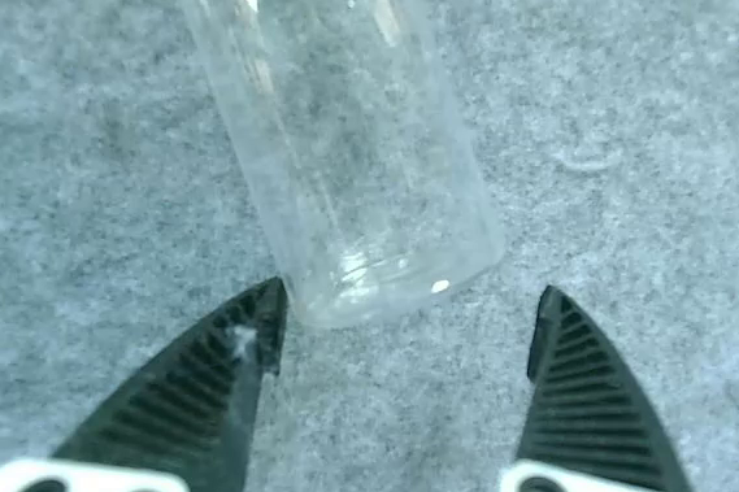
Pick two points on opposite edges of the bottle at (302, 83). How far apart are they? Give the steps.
Actual span ≈ 5.1 cm
Edge pixels: (221, 112), (430, 39)
Span in pixels = √((430 − 221)² + (112 − 39)²) = 221 px
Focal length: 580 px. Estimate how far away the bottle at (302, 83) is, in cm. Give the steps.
Distance from the camera = focal length × actual span / span in pixels = 580 × 5.1 / 221 = 13.4 cm
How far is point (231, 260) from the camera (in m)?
0.125
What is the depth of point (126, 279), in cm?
12.0
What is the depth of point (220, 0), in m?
0.125
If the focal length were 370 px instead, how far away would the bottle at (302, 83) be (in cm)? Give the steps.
Distance from the camera = focal length × actual span / span in pixels = 370 × 5.1 / 221 = 8.5 cm
